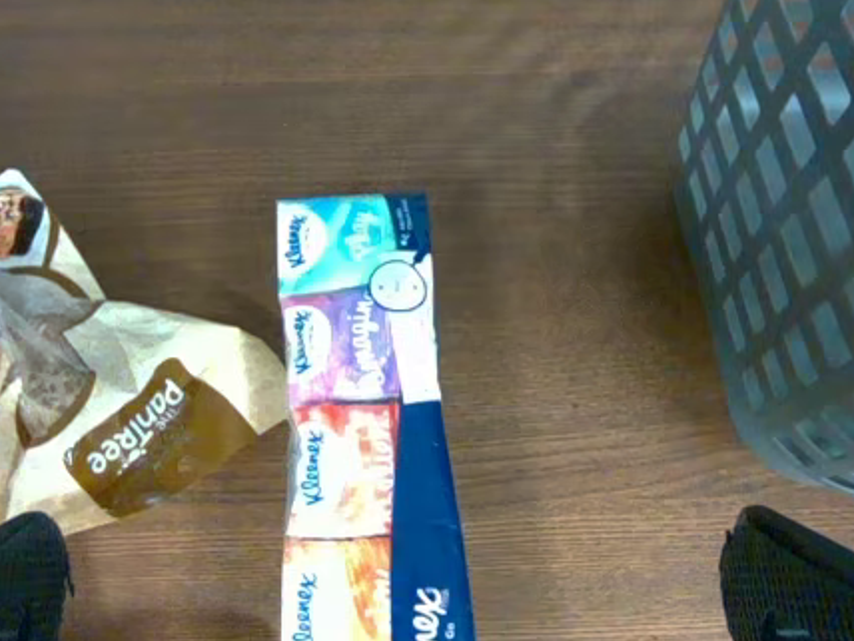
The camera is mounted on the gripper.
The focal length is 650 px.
Question: How much do the fingers need to go left or right to get in line with the crinkled packet at (x=132, y=390)? (Unit: meters)
Answer: 0.125 to the left

